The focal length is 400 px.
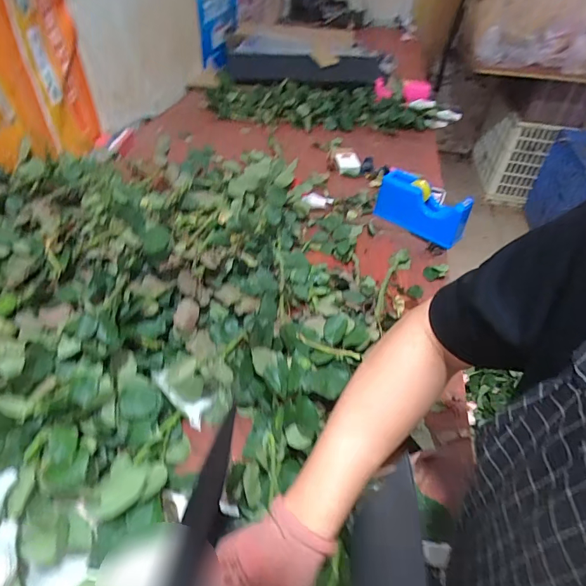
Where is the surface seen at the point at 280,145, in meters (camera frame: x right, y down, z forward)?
(-0.037, -0.445, 1.219)

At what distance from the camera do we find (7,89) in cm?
84.4

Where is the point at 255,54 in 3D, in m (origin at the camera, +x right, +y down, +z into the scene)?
(-0.174, -1.123, 1.900)

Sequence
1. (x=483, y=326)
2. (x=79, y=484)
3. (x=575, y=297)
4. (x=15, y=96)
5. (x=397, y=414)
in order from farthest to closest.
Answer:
(x=15, y=96)
(x=79, y=484)
(x=397, y=414)
(x=483, y=326)
(x=575, y=297)

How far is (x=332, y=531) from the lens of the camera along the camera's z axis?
13.14 inches

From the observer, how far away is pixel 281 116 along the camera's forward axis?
4.724 ft

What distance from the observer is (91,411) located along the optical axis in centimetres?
47.6

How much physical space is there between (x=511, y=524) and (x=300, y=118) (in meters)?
1.44

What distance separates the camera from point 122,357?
551mm

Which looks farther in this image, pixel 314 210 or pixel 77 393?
pixel 314 210

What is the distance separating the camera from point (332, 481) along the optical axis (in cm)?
34.6

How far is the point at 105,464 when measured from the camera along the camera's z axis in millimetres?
462

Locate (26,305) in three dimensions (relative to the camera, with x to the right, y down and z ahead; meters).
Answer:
(-0.394, 0.018, 0.599)

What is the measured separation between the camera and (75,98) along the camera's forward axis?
104.2cm

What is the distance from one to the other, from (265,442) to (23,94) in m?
0.91

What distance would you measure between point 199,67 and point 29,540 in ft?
6.28

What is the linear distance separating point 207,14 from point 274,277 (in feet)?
6.74

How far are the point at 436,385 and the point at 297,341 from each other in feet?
0.88

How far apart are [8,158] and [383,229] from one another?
827mm

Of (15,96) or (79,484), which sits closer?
(79,484)

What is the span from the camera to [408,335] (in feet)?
1.20

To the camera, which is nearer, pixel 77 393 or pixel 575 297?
pixel 575 297

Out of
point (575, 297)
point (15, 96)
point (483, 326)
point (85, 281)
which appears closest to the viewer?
point (575, 297)
